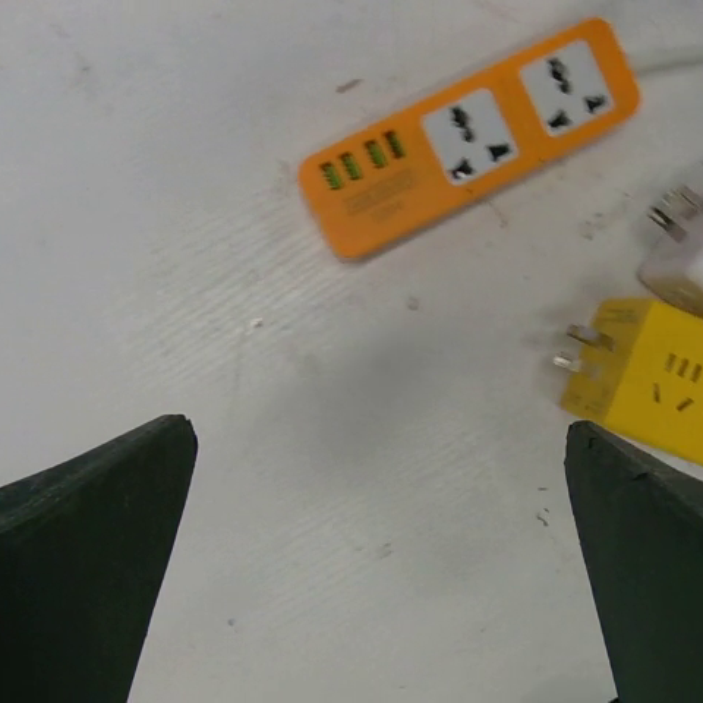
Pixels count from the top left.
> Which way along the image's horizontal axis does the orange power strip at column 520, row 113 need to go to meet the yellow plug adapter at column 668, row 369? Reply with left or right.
Right.
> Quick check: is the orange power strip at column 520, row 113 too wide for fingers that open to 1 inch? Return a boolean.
True
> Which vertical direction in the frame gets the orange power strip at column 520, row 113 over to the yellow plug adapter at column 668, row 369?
Down.
